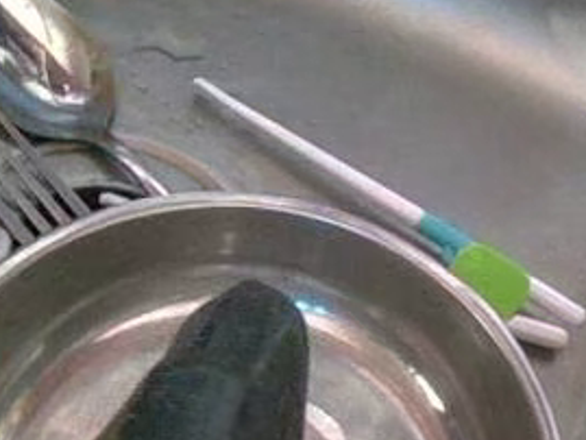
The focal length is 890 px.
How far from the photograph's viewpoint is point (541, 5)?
1.015 feet

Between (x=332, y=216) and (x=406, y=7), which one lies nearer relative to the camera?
(x=332, y=216)

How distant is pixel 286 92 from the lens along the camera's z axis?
1.013 feet

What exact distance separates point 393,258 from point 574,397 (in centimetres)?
7.5

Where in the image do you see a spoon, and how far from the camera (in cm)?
[27,25], 29.8 cm

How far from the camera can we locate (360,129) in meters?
0.304

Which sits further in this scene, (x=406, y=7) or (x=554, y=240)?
(x=406, y=7)

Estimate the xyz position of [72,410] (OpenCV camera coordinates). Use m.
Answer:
(-0.049, 0.044, 0.206)

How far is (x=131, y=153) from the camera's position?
0.286 m

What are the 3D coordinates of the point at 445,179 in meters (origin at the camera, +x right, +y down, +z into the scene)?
(0.052, -0.014, 0.296)

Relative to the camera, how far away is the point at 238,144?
29.3 centimetres

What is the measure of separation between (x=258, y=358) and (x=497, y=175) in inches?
9.15

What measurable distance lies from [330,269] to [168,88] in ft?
0.346

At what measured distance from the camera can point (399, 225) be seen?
279 millimetres

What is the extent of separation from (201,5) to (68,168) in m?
0.084

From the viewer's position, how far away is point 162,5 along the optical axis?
0.321 metres

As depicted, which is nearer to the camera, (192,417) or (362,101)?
(192,417)

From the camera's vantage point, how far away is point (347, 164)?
0.965ft
